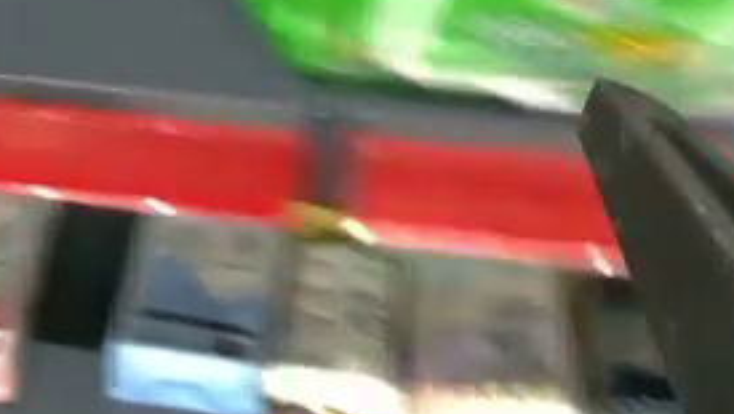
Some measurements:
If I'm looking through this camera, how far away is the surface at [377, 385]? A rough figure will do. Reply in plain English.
Depth: 26 inches.
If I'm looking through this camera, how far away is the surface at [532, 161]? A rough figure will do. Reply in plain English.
Depth: 13 inches.
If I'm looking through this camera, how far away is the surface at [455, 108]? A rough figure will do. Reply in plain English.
Depth: 13 inches.
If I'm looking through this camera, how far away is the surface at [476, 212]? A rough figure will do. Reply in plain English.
Depth: 13 inches.
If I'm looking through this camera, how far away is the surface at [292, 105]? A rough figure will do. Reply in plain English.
Depth: 12 inches.
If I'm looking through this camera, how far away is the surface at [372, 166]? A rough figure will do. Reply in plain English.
Depth: 13 inches.
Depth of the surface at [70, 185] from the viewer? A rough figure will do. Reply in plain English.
I'd estimate 13 inches.
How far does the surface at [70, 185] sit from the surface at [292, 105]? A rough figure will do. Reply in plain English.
approx 4 inches
